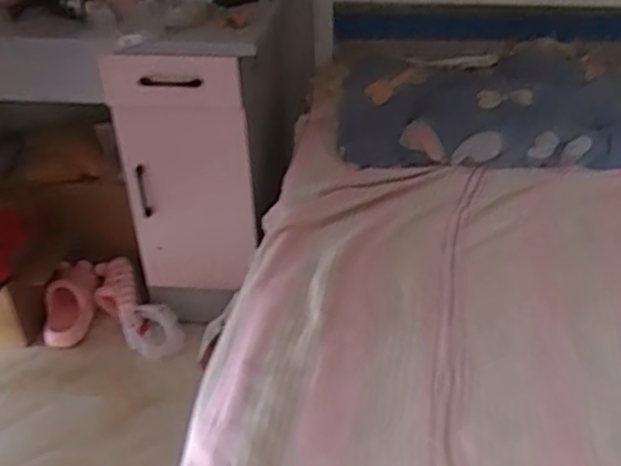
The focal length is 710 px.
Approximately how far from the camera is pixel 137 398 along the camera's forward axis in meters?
1.566

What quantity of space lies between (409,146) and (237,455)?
86.6cm

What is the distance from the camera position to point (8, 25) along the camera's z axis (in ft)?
4.625

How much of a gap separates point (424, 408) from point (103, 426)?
0.837m

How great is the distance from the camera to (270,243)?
128.8 centimetres

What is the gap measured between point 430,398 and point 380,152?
2.353 feet

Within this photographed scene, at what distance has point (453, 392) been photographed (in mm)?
984

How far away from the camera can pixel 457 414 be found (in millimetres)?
946

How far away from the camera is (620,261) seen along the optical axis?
1.206 meters

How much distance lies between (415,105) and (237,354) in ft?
2.703

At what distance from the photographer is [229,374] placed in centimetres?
105.3

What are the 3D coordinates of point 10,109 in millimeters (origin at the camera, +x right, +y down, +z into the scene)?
(-609, -250, 1479)

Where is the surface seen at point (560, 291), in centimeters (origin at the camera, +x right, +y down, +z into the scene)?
(41.2, 9.6, 114.7)

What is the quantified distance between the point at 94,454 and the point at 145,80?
2.492 ft

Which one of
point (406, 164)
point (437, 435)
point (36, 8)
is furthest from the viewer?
point (406, 164)

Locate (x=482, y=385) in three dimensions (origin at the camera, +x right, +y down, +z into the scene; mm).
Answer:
(245, 217, 990)

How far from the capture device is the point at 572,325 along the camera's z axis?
42.16 inches

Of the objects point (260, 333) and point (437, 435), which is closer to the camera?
point (437, 435)

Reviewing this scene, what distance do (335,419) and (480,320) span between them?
32.2cm

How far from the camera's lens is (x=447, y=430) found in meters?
0.918

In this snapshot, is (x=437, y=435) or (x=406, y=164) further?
(x=406, y=164)

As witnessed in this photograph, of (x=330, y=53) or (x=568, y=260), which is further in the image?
(x=330, y=53)

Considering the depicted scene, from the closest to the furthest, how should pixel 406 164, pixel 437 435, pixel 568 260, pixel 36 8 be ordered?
pixel 437 435
pixel 568 260
pixel 36 8
pixel 406 164
